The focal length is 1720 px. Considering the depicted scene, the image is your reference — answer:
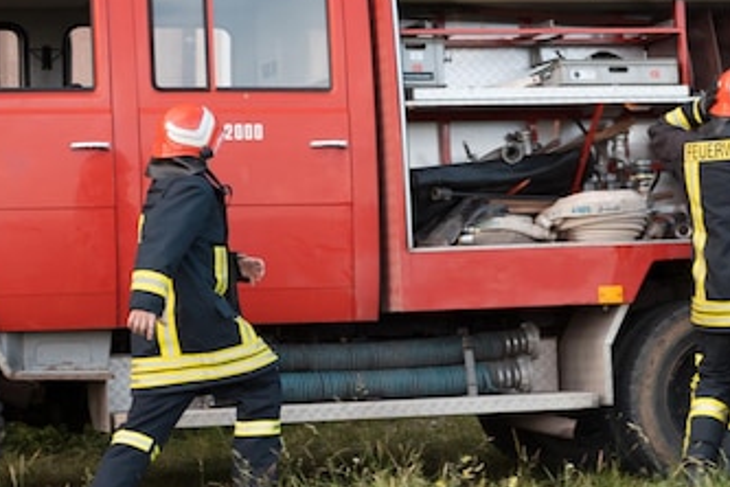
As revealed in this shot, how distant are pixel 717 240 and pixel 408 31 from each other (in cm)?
166

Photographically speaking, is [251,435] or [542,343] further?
[542,343]

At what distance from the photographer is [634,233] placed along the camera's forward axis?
26.1 ft

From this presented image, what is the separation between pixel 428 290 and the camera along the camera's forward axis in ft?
24.9

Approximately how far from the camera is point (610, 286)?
25.6 feet

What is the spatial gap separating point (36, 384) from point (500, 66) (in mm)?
2604

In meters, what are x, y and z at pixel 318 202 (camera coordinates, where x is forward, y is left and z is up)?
(7.47, 0.20, 0.18)

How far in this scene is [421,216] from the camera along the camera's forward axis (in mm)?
7879

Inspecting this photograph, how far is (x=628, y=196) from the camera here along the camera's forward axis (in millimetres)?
7987

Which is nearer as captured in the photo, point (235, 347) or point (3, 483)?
point (235, 347)

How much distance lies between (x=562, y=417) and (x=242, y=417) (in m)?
2.16

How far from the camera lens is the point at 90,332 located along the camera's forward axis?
23.9 feet

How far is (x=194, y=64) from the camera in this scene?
24.3 feet

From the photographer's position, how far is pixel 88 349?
728cm

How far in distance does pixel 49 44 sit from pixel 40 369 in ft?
4.64

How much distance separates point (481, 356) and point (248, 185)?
4.63 feet

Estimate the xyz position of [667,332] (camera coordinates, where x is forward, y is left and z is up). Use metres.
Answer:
(8.04, -1.41, -0.41)

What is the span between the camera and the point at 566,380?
809 cm

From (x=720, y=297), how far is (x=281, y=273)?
1.91m

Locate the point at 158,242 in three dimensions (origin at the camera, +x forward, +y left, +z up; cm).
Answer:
(635, 76, 0)

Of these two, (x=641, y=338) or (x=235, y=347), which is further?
(x=641, y=338)
